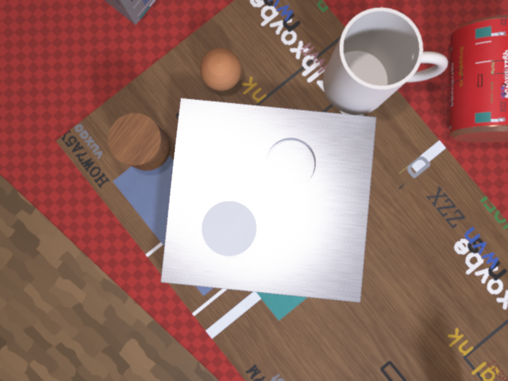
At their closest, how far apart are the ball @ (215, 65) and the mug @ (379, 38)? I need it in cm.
9

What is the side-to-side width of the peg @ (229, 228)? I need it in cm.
5

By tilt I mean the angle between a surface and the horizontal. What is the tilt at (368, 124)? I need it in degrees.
0

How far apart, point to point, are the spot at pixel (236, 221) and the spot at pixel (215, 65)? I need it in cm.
16

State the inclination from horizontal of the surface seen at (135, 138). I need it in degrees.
0

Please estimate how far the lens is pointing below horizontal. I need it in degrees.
87

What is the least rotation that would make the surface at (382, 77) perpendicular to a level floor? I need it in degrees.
89

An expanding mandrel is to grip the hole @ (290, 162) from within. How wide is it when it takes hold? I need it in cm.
5

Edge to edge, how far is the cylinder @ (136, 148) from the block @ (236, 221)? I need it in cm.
1

